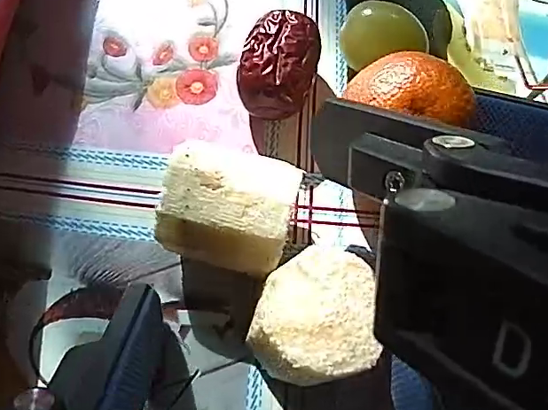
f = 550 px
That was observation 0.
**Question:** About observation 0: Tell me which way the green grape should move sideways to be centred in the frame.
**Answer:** left

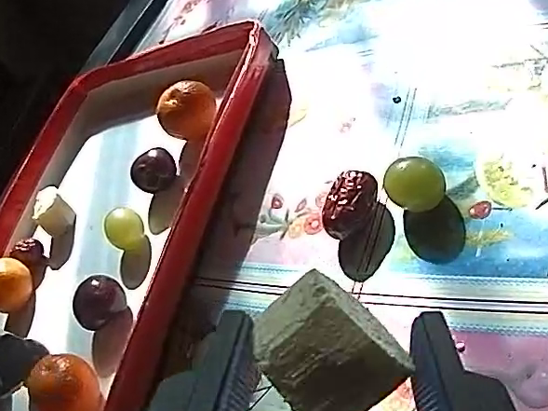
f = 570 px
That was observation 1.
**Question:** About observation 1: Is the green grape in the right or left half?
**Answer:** right

